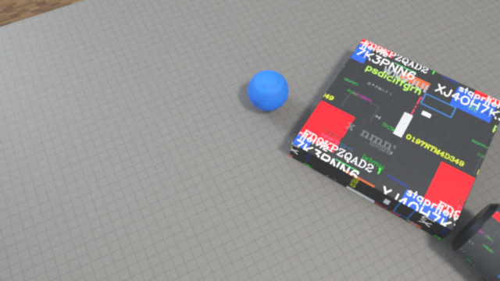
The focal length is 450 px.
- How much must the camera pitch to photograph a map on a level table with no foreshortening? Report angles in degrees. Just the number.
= 29
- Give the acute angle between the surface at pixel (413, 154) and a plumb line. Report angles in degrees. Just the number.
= 90
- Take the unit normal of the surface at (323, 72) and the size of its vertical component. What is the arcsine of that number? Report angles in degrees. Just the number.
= 90
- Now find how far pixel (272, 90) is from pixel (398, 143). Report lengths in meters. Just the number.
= 0.12
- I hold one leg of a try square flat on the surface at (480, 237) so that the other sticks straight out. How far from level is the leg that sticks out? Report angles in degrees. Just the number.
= 51
